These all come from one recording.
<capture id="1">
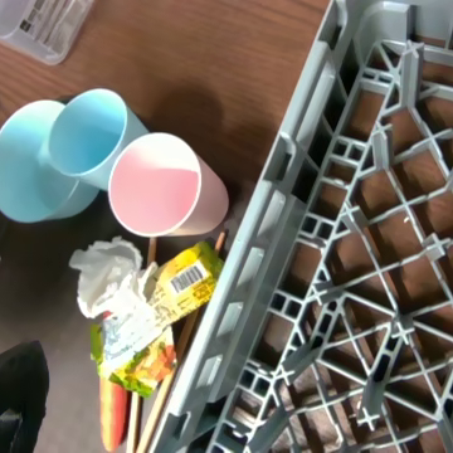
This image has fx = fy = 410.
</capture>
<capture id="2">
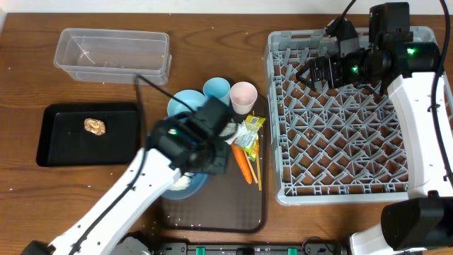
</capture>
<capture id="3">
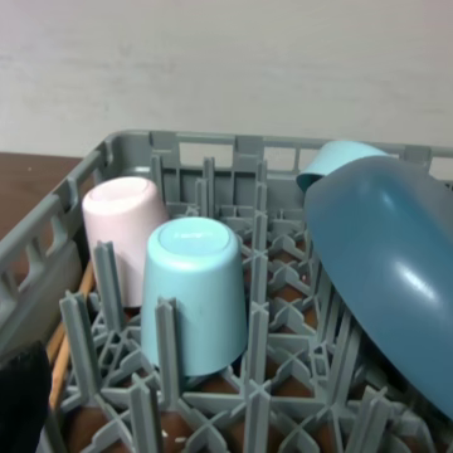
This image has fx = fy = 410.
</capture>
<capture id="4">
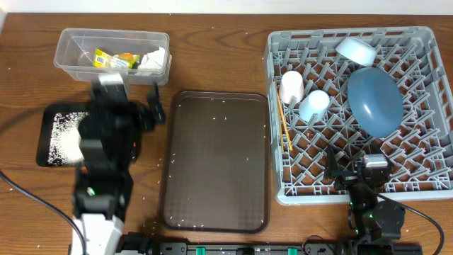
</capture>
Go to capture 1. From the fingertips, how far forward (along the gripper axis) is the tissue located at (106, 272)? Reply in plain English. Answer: 234 mm in the pointing direction.
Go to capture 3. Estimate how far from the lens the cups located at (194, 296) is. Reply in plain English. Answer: Roughly 237 mm from the viewpoint.
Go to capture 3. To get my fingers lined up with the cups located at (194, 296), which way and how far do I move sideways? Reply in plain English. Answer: It comes to 38 mm to the left.
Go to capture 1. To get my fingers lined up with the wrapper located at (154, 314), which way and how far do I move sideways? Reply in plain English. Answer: 81 mm to the left, roughly.
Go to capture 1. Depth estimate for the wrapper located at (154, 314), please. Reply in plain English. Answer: About 319 mm from the camera.
